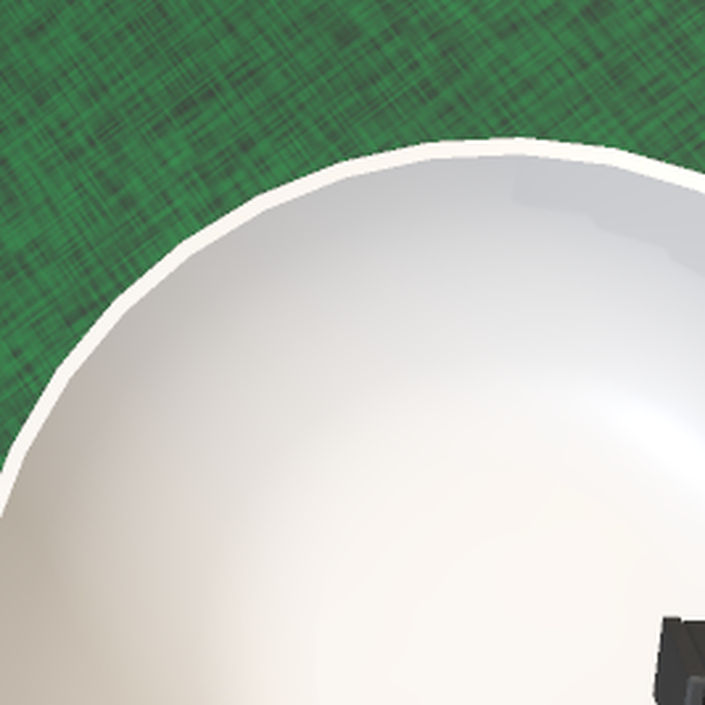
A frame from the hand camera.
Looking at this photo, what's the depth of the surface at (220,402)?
Approximately 10 in
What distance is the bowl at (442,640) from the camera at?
Approximately 10 in
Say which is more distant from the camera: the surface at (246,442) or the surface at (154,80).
The surface at (154,80)
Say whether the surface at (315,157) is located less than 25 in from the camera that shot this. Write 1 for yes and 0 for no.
1
